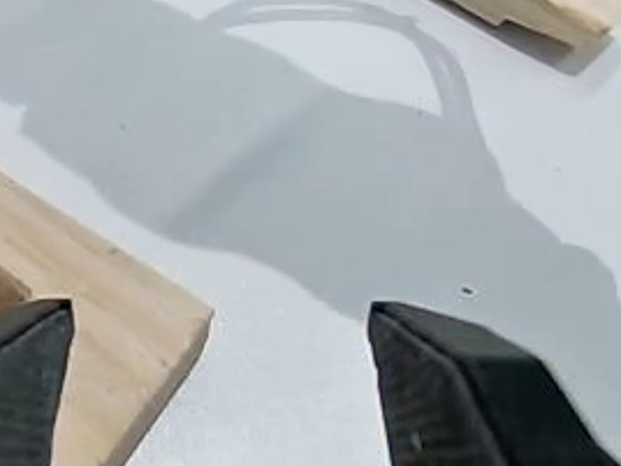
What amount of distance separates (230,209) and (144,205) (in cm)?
2.2

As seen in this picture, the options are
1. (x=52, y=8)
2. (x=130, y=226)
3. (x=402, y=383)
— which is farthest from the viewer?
(x=52, y=8)

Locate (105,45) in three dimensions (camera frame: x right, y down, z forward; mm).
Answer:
(-60, -55, 205)

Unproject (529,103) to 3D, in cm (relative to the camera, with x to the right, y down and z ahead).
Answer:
(6.8, -4.0, 23.7)

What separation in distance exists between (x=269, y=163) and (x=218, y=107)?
0.077 ft

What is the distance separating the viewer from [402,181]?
0.20 metres

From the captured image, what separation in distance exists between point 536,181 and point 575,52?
6.5cm

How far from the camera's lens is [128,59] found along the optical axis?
20.5cm

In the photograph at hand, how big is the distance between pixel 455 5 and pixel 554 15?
3.3cm

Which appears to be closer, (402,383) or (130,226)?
(402,383)

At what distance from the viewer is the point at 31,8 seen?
0.21 metres

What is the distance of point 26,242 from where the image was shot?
13.7 centimetres

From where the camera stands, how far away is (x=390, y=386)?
0.09m

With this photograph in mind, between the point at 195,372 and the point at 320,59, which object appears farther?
the point at 320,59

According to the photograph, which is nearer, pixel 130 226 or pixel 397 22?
pixel 130 226

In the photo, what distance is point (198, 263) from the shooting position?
0.17 meters

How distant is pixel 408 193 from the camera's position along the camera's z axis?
0.665 ft

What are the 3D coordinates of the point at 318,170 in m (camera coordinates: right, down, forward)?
(0.002, -0.017, 0.200)

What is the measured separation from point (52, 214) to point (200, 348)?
4.2 cm

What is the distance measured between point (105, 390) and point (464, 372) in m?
0.08

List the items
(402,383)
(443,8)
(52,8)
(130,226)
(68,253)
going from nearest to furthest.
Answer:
(402,383), (68,253), (130,226), (52,8), (443,8)

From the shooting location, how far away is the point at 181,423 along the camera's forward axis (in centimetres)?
14.6

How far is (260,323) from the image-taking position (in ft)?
0.55
